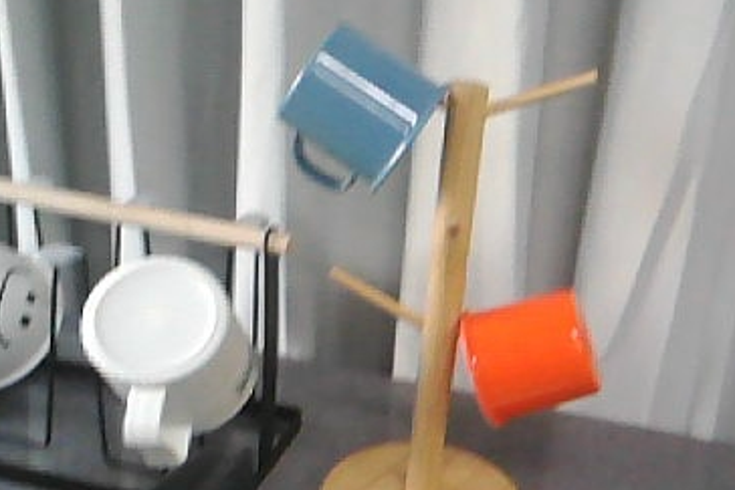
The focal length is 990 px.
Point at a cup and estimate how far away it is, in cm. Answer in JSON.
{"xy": [162, 335], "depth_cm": 53.9}
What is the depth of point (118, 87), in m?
0.75
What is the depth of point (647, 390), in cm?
76.8
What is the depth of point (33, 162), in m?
0.81
